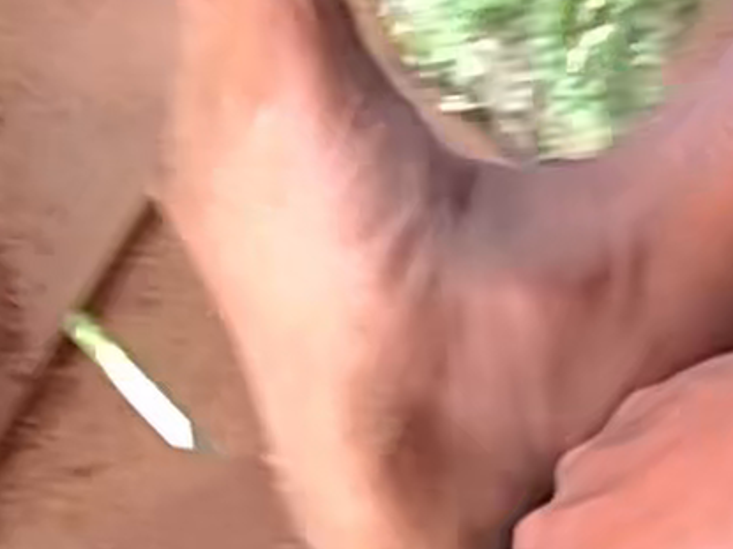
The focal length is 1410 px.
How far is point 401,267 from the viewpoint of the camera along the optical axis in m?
0.408

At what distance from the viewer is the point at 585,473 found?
343mm

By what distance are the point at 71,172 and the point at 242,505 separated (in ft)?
0.732

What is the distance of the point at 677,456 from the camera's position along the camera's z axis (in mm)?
317

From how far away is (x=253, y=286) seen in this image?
443mm

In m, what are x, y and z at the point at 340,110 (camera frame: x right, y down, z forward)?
(-0.008, -0.050, 0.427)

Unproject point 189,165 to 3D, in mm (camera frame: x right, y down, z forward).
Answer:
(-60, -37, 473)

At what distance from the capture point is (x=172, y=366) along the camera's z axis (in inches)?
22.66

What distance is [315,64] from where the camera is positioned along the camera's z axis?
1.405ft

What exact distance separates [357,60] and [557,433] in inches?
5.03

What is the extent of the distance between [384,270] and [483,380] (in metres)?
0.042

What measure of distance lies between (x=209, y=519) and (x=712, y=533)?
0.190m

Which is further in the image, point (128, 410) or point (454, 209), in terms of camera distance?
point (128, 410)

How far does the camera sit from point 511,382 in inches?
15.96

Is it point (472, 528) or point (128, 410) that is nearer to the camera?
point (472, 528)

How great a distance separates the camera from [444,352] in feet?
1.321

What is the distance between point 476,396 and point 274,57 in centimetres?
12.2

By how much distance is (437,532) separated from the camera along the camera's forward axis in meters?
0.391

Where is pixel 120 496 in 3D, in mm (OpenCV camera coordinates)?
(-94, 85, 538)

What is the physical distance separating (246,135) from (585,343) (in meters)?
0.125

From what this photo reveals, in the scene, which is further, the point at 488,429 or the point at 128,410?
the point at 128,410
